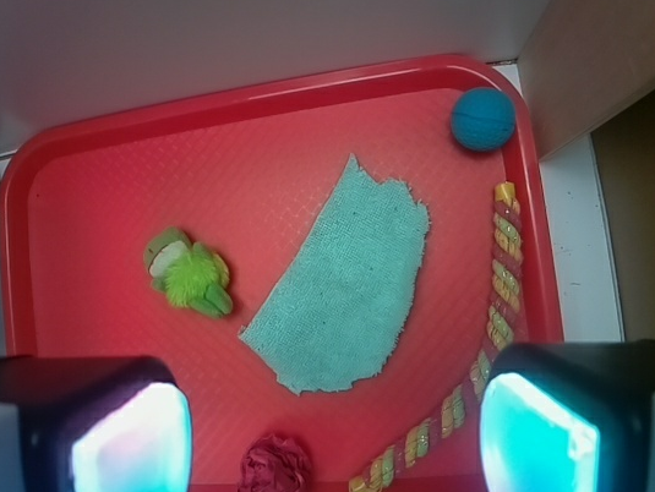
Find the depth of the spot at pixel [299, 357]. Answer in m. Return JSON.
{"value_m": 0.274}
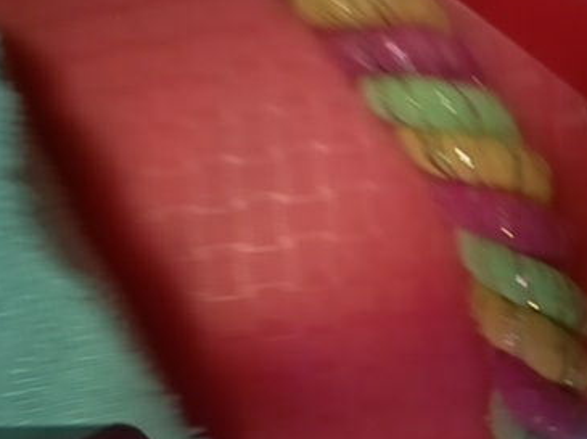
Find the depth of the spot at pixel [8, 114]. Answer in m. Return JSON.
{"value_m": 0.107}
